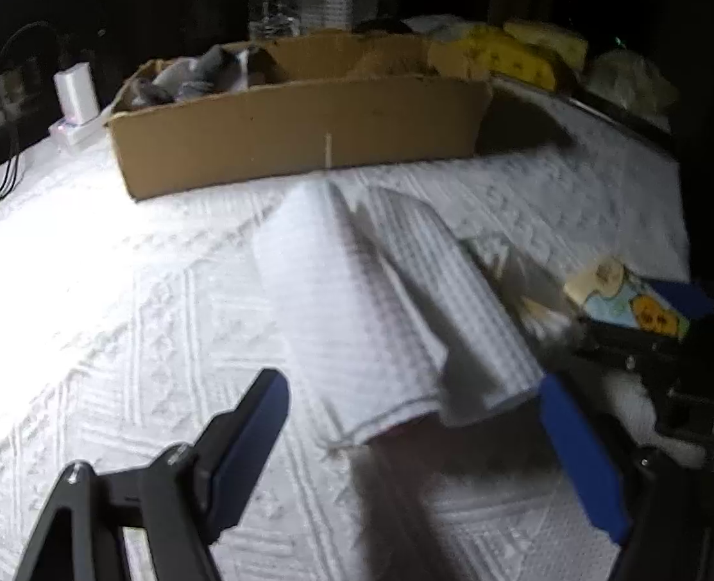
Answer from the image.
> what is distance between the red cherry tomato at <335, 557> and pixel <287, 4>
I don't see any red cherry tomato in this image.
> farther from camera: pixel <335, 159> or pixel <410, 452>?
pixel <335, 159>
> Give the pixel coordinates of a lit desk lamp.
There isn't a lit desk lamp in this view.
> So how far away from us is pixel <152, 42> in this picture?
0.419 m
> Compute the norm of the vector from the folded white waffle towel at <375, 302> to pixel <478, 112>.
0.194 m
